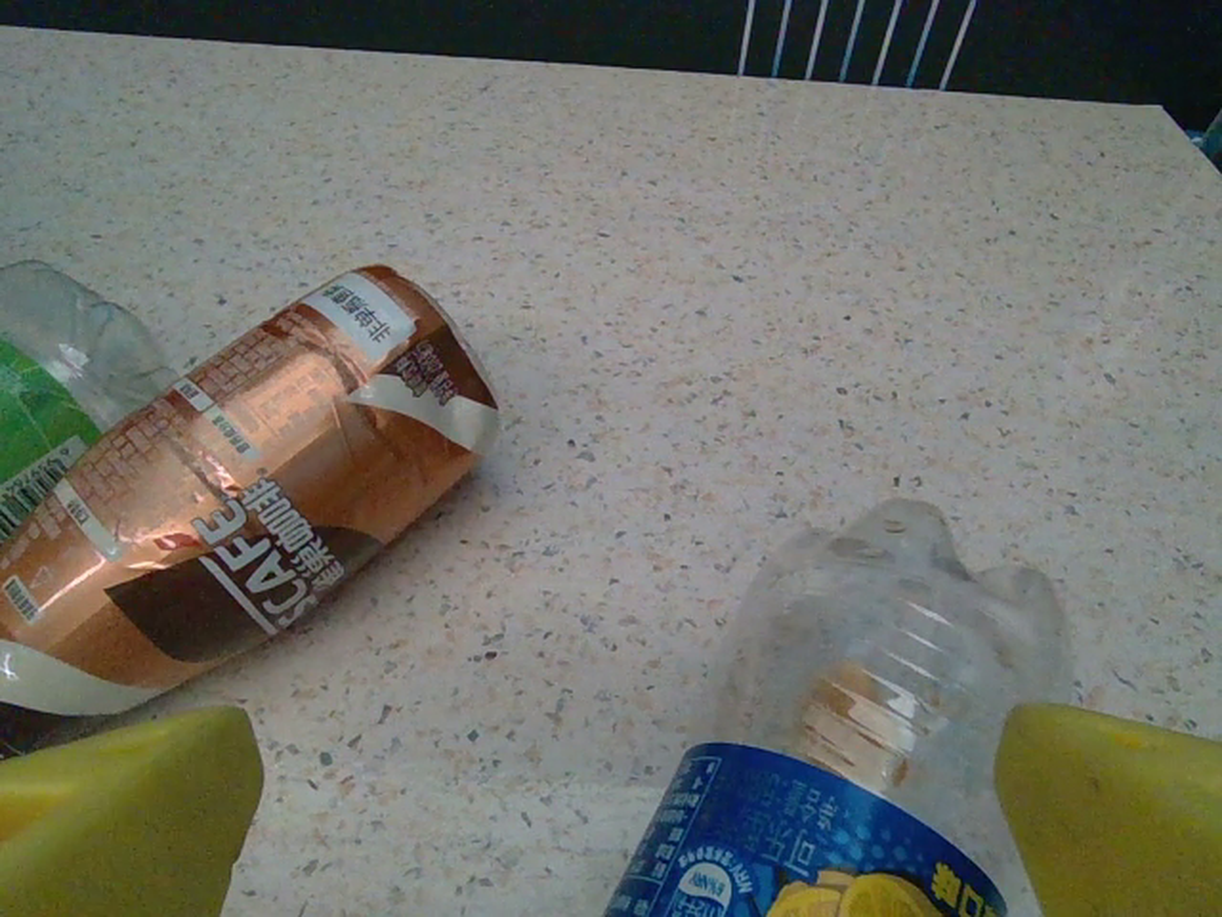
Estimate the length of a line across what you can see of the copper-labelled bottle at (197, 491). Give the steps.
Real size: about 5.7 cm
Edge pixels: (139, 408), (289, 625)
Apparent size = sqrt((289 - 139)^2 + (625 - 408)^2) = 264 px
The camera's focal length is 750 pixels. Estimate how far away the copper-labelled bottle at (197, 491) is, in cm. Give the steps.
Depth = focal length * real size / apparent size = 750 * 5.7 / 264 = 16.2 cm
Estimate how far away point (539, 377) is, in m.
0.25
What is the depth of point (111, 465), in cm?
15.2
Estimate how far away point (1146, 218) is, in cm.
32.8
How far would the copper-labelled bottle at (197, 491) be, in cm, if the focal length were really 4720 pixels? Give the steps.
Depth = focal length * real size / apparent size = 4720 * 5.7 / 264 = 101.9 cm
